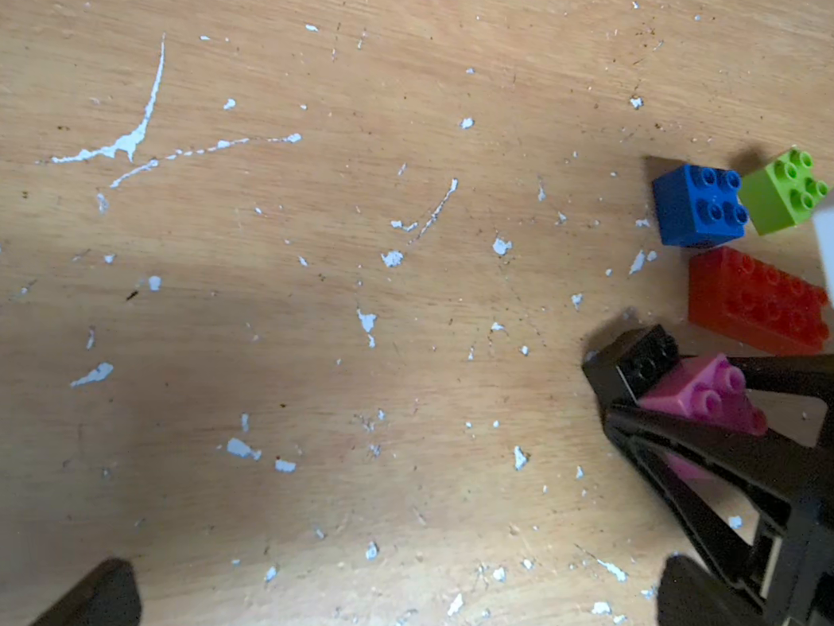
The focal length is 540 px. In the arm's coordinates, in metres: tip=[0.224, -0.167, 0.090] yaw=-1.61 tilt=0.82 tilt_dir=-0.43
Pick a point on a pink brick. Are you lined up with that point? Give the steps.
Pink brick: pixel (704, 397)
Where the gripper would land if lowered straight down: (282, 517)
Gap right in the image ≈ 0.144 m
Gap up in the image ≈ 0.037 m
Image right, in the arm's axes = (cos(yaw), sin(yaw)) = (cos(-1.61), sin(-1.61)) = (-0.039, -0.999)
Image up, in the arm's axes = (-sin(yaw), cos(yaw)) = (0.999, -0.039)
Move = gap right × image right + gap up × image up = 0.144 × (-0.039, -0.999) + 0.037 × (0.999, -0.039) = (0.031, -0.145) m
Goal = tip + move = (0.224, -0.167) + (0.031, -0.145) = (0.255, -0.312) m
Distance to move = √(0.031² + (-0.145)²) = 0.148 m
Lined up (within 0.02 m)? 0.148 ≥ 0.02, so no
